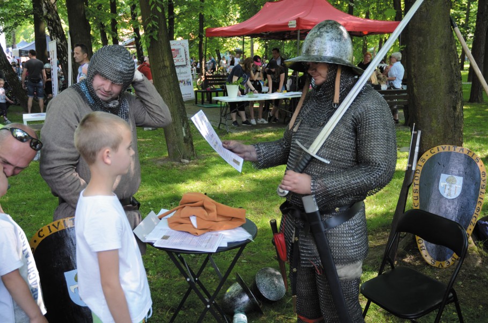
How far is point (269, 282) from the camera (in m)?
3.273
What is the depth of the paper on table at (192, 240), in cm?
220.9
